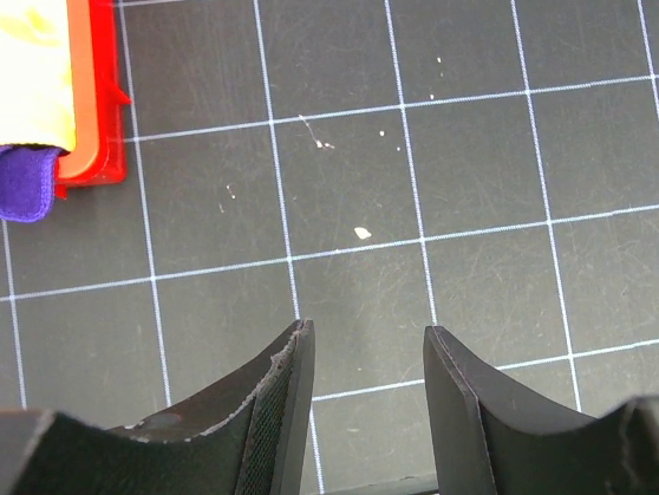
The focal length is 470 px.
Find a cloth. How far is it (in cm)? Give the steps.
Location: (27, 167)
Endpoints: (30, 147), (30, 221)
Apparent span = 221 - 147 = 74 px
Physical span ≈ 4.5 cm
Distance = focal length × physical span / apparent span = 470 × 4.5 / 74 = 28.6 cm
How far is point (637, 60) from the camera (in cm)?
38.4
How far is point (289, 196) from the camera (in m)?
0.36
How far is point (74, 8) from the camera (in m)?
0.28
